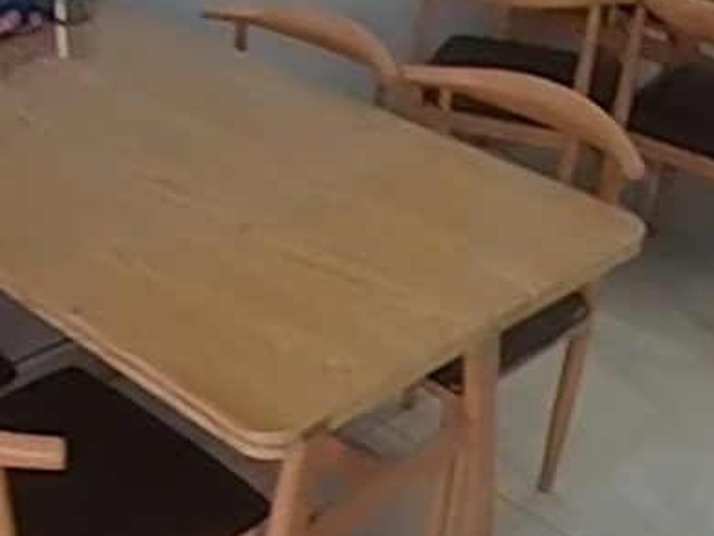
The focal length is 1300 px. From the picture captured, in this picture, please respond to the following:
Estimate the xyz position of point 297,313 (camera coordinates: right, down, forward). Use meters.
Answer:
(-0.071, 0.054, 1.535)

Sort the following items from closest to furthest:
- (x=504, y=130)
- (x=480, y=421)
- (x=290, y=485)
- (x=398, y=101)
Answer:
(x=290, y=485) → (x=480, y=421) → (x=398, y=101) → (x=504, y=130)

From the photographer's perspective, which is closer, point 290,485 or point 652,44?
point 290,485

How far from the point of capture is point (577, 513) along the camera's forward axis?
2.167 meters

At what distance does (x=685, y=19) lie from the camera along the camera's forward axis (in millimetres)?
2407

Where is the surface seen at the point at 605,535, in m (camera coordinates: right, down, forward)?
(0.405, 0.438, 2.140)

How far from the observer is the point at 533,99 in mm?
2120

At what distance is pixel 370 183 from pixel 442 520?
1.802 ft

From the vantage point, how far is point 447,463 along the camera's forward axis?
72.51 inches

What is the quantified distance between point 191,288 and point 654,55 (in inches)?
57.80

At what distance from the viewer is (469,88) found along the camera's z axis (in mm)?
2109

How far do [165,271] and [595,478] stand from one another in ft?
3.520

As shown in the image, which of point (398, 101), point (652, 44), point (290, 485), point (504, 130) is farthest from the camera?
point (652, 44)

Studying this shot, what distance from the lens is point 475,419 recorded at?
67.66 inches

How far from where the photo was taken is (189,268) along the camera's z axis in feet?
5.100

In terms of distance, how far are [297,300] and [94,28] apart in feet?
2.320

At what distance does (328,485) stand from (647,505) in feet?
2.855

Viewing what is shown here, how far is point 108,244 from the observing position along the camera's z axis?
1.540 metres

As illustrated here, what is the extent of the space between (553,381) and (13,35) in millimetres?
968

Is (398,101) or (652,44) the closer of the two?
(398,101)

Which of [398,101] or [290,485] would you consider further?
[398,101]

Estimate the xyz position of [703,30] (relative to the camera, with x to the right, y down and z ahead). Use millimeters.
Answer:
(603, -413, 2362)

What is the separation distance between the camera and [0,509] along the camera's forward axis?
1.246 metres
